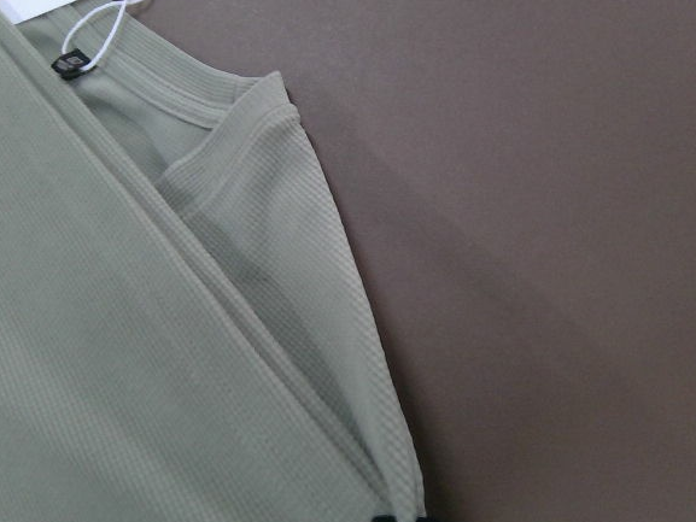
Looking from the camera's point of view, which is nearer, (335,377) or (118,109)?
(335,377)

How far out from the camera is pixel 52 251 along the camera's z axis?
22.5 centimetres

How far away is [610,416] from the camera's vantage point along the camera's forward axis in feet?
0.618

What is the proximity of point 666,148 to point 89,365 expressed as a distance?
0.225m

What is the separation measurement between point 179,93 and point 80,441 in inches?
5.59

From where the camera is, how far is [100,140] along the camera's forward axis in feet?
0.729

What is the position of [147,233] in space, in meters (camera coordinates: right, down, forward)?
(-0.075, -0.010, 0.210)

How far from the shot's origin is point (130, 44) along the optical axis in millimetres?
246

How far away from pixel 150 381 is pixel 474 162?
14.2cm

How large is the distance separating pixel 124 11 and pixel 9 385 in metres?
0.165

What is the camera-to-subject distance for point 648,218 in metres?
0.195

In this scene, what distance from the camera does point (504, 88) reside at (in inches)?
8.30

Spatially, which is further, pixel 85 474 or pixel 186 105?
pixel 186 105

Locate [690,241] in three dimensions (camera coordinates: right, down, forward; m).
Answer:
(0.120, -0.007, 0.192)

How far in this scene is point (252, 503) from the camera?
17.3cm

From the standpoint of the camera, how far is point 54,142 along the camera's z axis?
22.6cm

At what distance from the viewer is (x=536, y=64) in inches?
8.32

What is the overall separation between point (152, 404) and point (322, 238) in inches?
3.25

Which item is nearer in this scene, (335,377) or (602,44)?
(335,377)

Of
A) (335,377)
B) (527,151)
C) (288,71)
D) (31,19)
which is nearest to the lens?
(335,377)

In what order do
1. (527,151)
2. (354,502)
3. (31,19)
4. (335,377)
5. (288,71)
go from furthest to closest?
(31,19), (288,71), (527,151), (335,377), (354,502)

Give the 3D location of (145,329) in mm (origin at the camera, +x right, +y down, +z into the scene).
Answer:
(-74, 25, 206)

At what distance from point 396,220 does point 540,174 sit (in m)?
0.056
